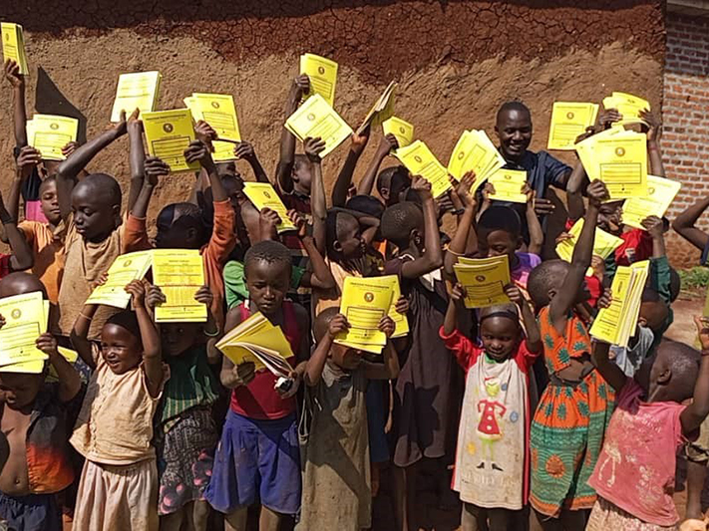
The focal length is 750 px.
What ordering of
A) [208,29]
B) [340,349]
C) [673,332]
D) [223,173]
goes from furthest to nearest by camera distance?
[673,332] → [208,29] → [223,173] → [340,349]

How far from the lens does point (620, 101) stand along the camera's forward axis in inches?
184

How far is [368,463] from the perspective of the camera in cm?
326

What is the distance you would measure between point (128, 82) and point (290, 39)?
1.70m

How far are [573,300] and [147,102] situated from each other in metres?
2.42

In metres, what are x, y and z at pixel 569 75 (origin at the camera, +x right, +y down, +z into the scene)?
(1.68, -1.49, 5.88)

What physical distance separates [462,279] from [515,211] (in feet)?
3.02

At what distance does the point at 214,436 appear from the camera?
10.7 ft

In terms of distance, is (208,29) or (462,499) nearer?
(462,499)

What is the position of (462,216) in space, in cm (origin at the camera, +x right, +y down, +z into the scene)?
(52, -24, 364)

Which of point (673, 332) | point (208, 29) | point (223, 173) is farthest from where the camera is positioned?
point (673, 332)

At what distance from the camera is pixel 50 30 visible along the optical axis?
4944 mm

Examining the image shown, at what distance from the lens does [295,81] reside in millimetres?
4305

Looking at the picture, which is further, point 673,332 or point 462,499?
point 673,332

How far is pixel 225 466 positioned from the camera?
3.09 meters

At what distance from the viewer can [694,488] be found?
385 centimetres

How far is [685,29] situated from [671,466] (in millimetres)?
6520

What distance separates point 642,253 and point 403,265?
1.50 metres

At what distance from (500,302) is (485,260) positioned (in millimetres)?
233

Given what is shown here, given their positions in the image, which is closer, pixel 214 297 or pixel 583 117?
pixel 214 297

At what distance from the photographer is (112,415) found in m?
2.99

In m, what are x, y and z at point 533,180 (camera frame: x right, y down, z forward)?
(1.13, -0.53, 4.72)

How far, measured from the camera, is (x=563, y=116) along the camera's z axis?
4558 mm
